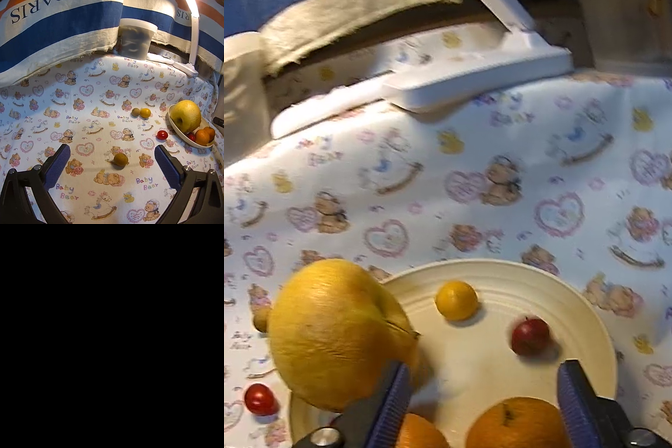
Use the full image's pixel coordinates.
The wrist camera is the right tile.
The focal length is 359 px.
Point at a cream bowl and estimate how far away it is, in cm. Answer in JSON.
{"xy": [592, 325], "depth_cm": 20.3}
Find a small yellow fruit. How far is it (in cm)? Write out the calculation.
Position in the image: (456, 298)
Endpoints: (443, 281), (469, 320)
Span in the image = √((469 − 443)² + (320 − 281)²) = 47 px
Real span ≈ 3.1 cm
Depth = focal length × real span ÷ span in the image = 359 × 3.1 ÷ 47 = 23.7 cm
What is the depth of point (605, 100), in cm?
20.5
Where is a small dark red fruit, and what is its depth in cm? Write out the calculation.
Position in the image: (529, 336)
Endpoints: (514, 352), (547, 324)
Span in the image = √((547 − 514)² + (352 − 324)²) = 43 px
Real span ≈ 2.6 cm
Depth = focal length × real span ÷ span in the image = 359 × 2.6 ÷ 43 = 21.7 cm
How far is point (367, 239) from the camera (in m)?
0.268
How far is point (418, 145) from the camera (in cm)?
22.3
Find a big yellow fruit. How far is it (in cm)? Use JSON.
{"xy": [334, 330], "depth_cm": 15.4}
